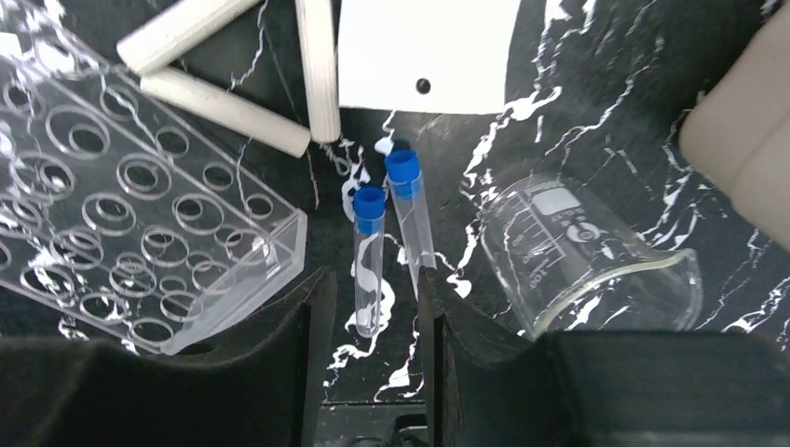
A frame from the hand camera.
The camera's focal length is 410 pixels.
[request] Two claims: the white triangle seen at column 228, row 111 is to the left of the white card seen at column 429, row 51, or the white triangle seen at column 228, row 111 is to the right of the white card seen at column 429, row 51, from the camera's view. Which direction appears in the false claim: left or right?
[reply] Right.
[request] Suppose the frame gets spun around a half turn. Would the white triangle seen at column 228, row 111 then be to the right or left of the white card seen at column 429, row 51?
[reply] Right.
